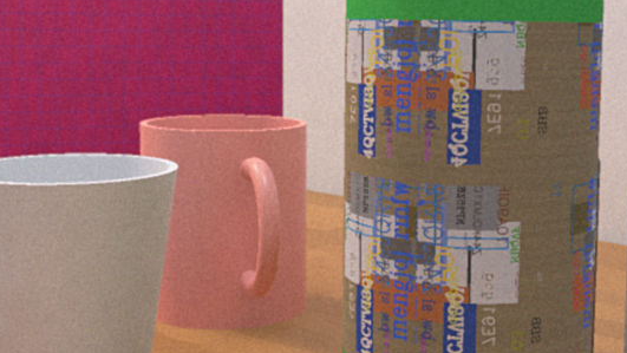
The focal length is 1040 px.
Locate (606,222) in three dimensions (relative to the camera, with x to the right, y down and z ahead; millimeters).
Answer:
(211, 33, 742)

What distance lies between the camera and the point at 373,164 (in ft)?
1.103

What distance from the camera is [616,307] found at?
1.856ft

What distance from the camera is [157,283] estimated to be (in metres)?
0.444

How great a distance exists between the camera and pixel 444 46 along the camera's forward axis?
1.035ft

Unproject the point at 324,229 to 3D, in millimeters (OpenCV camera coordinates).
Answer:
(8, 39, 779)

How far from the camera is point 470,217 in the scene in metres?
0.321

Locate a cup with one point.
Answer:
[66, 270]

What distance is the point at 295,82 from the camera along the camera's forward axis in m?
0.966

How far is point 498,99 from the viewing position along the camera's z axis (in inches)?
12.41

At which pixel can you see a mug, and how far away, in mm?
(228, 220), 522 mm

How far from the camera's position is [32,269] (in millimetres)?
409
